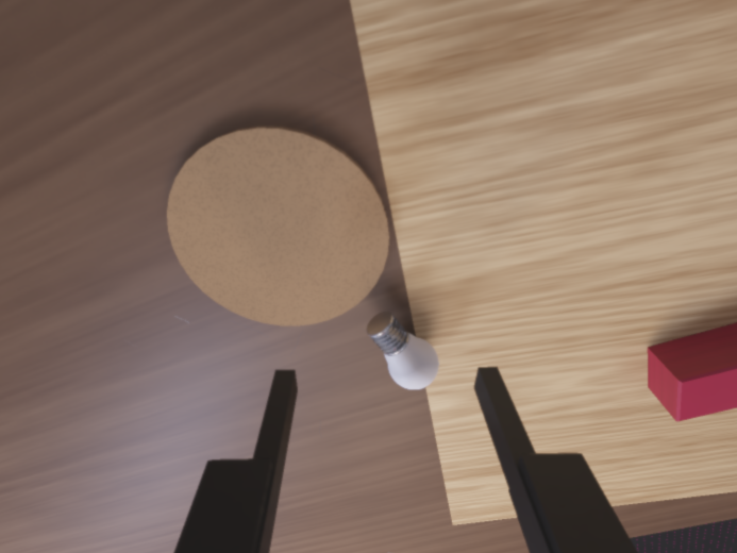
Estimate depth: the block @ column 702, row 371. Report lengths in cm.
16.4 centimeters
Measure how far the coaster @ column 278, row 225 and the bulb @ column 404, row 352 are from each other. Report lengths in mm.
74 millimeters
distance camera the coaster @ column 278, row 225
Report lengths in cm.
14.1 centimeters
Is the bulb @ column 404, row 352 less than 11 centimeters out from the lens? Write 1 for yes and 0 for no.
0
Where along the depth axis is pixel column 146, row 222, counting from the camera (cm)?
14.3 centimeters
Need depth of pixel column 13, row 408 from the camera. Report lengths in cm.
20.1 centimeters
